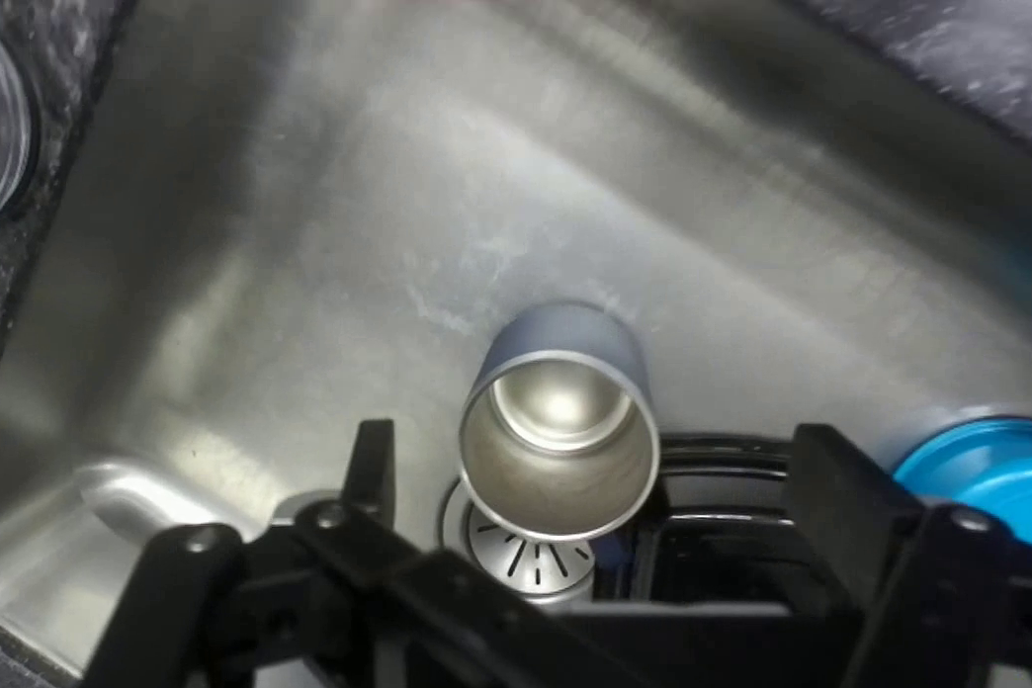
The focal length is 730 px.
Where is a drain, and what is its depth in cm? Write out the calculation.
Pixel: (543, 569)
Endpoints: (442, 519), (591, 586)
Size in the image = sqrt((591 - 442)^2 + (586 - 519)^2) = 163 px
Actual size: about 9.1 cm
Depth = focal length * actual size / size in the image = 730 * 9.1 / 163 = 40.8 cm
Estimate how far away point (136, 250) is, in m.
0.354
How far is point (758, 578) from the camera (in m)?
0.363
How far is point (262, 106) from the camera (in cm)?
34.8
